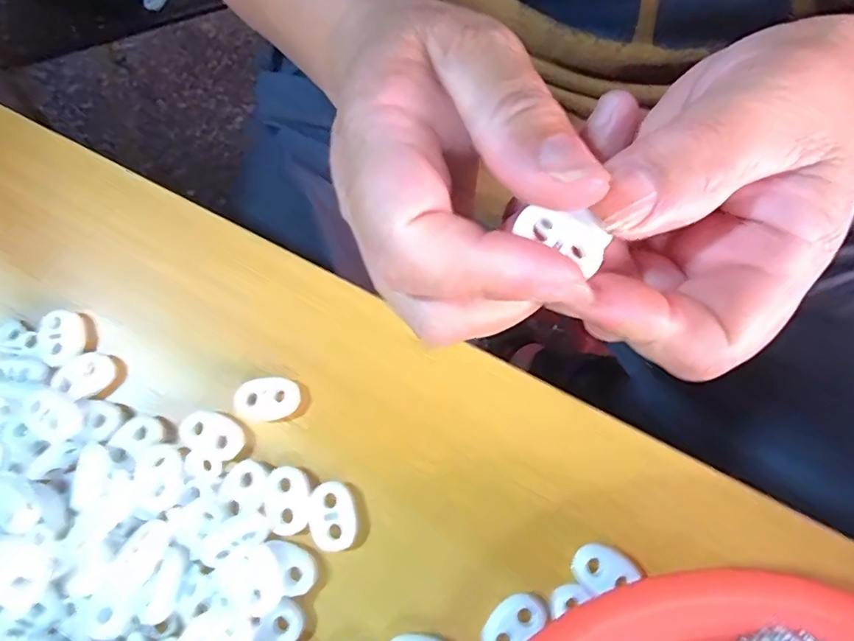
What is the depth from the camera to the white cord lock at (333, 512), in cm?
17.9
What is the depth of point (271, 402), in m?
0.188
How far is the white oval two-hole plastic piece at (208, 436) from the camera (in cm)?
18.5
